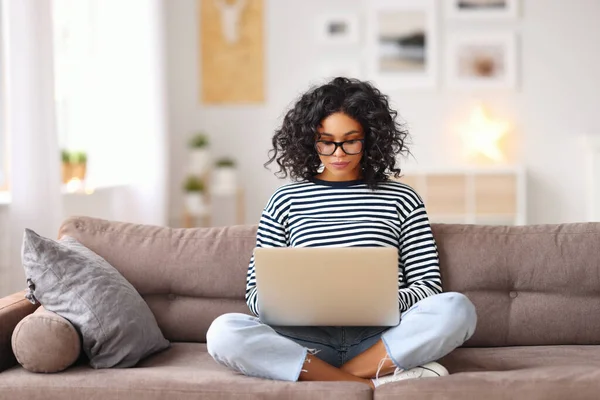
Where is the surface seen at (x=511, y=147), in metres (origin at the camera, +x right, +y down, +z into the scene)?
(1.53, -0.38, 6.03)

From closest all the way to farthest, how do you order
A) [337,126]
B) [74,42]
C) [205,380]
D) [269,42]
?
1. [205,380]
2. [337,126]
3. [74,42]
4. [269,42]

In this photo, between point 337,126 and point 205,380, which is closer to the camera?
point 205,380

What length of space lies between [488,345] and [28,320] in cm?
125

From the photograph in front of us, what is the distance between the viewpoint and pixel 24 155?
3.63 metres

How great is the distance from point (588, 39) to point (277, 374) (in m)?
4.82

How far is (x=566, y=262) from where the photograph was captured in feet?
7.70

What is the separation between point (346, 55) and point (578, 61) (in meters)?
1.67

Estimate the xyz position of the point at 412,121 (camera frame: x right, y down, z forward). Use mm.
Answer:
(817, -570, 6043)

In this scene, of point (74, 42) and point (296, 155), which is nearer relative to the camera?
point (296, 155)

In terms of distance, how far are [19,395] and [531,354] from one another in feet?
4.29

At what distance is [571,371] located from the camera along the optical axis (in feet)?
6.31

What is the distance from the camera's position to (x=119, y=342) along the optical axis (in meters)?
2.09

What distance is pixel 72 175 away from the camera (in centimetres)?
459

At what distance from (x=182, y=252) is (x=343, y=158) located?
22.4 inches

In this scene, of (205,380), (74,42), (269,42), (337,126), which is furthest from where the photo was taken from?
(269,42)

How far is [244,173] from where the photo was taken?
6.18 m

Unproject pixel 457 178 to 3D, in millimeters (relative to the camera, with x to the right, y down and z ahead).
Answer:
(1086, -148, 5734)

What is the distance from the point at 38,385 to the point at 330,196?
3.04ft

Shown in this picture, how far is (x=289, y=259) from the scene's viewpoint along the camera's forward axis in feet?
6.31

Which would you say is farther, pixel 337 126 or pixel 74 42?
pixel 74 42

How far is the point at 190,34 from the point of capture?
614 cm

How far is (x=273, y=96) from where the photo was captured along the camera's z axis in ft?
20.1
